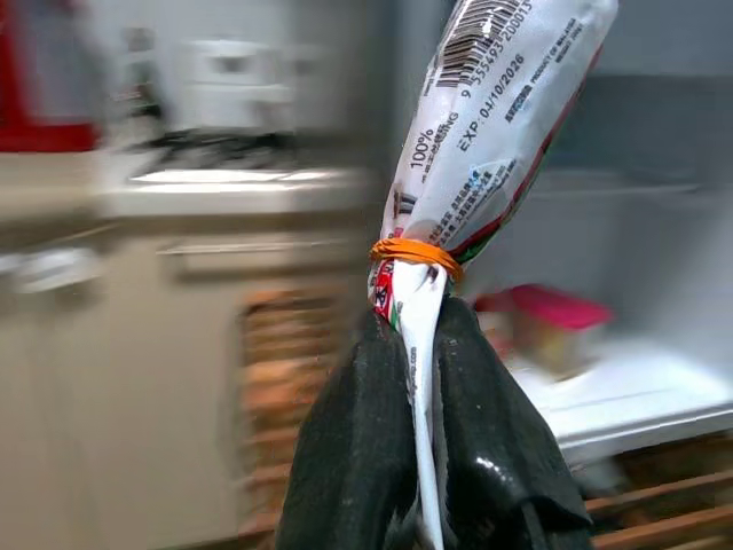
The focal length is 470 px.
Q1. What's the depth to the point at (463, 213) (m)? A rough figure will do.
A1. Maybe 0.09 m.

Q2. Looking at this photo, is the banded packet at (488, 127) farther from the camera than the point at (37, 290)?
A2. no

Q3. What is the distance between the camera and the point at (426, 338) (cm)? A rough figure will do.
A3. Somewhere near 8 cm.

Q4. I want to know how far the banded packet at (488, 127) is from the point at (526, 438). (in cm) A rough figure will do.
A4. Around 5 cm, point to point.

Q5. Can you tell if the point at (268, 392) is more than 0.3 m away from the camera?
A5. yes

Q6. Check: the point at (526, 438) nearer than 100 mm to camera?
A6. yes

